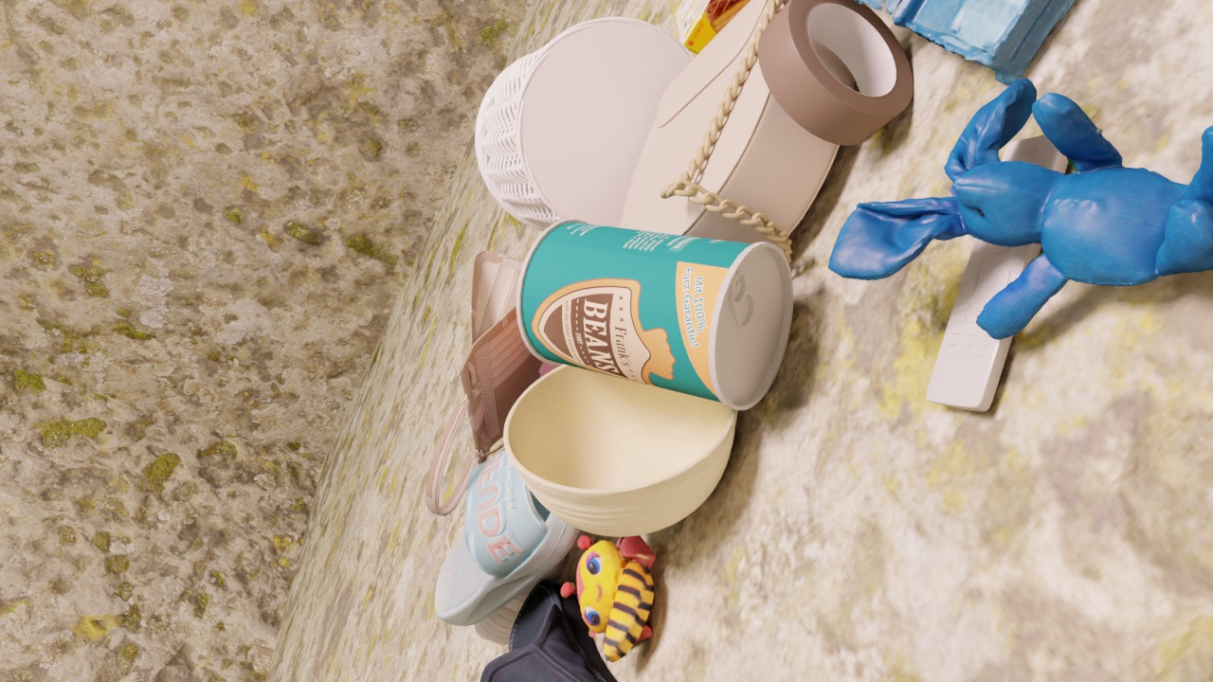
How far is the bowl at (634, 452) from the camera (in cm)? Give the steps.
Edge pixels: (503, 444), (732, 444)
Real span: about 15.1 cm
Apparent span = 732 - 503 = 229 px
Focal length: about 870 px
Distance = focal length * real span / apparent span = 870 * 15.1 / 229 = 57.4 cm
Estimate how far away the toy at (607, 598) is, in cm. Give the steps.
Edge pixels: (609, 541), (609, 661)
Real span: about 8.3 cm
Apparent span = 661 - 541 = 120 px
Distance = focal length * real span / apparent span = 870 * 8.3 / 120 = 60.2 cm
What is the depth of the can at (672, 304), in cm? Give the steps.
Edge pixels: (516, 300), (789, 330)
Real span: about 17.3 cm
Apparent span = sqrt((789 - 516)^2 + (330 - 300)^2) = 275 px
Distance = focal length * real span / apparent span = 870 * 17.3 / 275 = 54.7 cm
